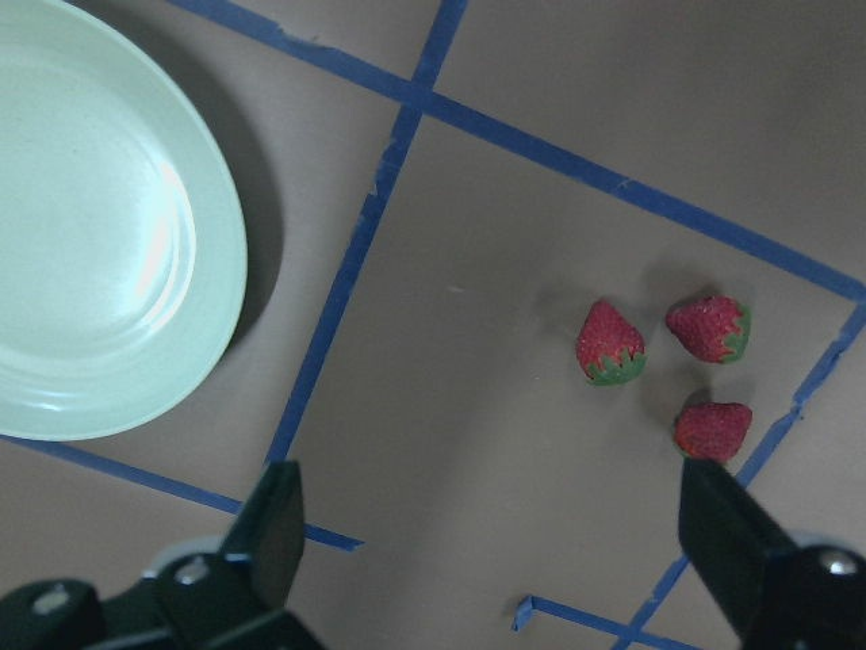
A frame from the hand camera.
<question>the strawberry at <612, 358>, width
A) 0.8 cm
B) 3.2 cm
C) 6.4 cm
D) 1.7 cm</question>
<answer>B)</answer>
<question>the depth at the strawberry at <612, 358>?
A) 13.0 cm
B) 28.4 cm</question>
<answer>B)</answer>
